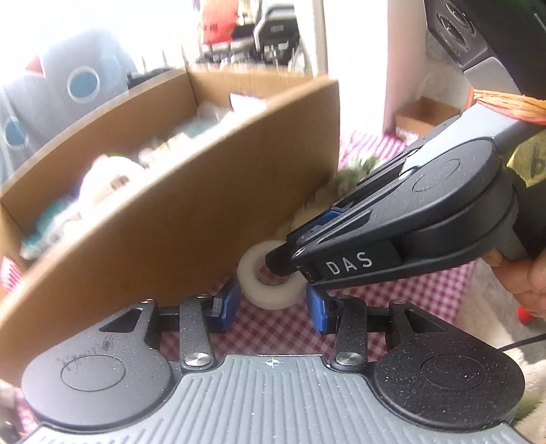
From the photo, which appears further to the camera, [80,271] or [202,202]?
[202,202]

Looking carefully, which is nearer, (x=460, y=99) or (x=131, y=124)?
(x=131, y=124)

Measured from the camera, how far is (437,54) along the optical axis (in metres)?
0.860

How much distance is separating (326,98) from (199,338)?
0.666 ft

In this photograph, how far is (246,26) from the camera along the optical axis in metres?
1.188

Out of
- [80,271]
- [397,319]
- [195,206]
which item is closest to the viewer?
[397,319]

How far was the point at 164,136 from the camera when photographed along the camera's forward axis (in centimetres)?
36.3

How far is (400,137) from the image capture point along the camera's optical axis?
92.6 cm

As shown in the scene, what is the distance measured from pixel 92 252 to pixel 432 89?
4.545 feet

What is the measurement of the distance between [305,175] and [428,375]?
7.79 inches

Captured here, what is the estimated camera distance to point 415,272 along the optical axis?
2.39 inches

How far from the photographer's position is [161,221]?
135mm

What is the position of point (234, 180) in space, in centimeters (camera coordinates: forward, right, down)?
(16.5, -2.5, -2.9)

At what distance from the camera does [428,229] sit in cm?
5.2

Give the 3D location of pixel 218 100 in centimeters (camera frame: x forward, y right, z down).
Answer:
(34.4, -8.3, -18.4)

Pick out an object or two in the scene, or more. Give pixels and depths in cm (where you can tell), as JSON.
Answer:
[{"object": "white soft ring", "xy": [270, 289]}, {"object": "cardboard box", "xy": [171, 219], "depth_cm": 13.9}]

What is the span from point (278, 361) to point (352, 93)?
1059 mm

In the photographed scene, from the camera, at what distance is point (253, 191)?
0.183m
